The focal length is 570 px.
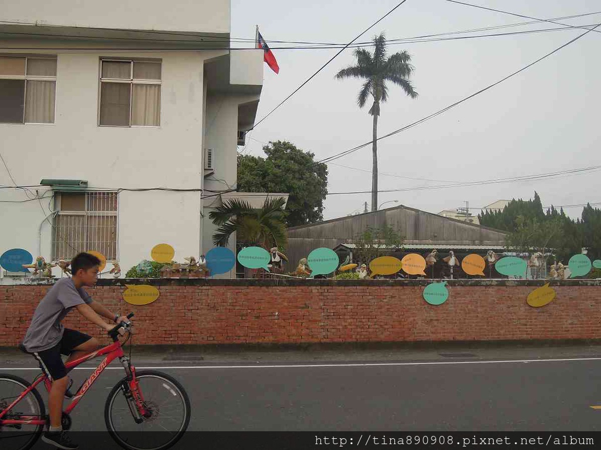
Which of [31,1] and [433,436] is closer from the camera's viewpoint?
[433,436]

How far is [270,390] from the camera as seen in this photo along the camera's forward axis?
25.7ft

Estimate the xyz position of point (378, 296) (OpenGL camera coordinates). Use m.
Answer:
(1.70, -1.56, -12.43)

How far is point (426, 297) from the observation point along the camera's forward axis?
1259 centimetres

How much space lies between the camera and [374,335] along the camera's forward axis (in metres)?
12.3

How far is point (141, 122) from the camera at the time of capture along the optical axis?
14.5 m

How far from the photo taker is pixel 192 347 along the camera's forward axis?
1160 cm

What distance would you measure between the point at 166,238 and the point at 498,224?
39.4 metres

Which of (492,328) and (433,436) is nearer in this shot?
(433,436)

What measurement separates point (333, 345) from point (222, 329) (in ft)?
7.71

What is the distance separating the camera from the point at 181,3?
14055 millimetres

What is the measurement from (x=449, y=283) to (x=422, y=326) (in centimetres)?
115

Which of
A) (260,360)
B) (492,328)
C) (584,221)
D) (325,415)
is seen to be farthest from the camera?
(584,221)

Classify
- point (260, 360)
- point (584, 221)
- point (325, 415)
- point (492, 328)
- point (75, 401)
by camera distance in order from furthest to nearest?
1. point (584, 221)
2. point (492, 328)
3. point (260, 360)
4. point (325, 415)
5. point (75, 401)

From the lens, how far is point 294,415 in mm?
6527

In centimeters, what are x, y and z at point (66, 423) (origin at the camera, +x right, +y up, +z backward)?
(-211, -179, -513)

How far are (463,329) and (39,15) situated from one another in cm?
1227

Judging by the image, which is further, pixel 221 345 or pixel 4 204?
pixel 4 204

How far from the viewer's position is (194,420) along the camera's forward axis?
20.6 ft

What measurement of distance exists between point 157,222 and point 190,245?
0.99 metres

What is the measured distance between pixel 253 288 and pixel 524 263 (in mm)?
6548

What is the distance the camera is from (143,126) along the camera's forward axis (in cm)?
1444

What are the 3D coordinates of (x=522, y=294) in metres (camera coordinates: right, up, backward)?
(5.07, -1.59, -13.04)
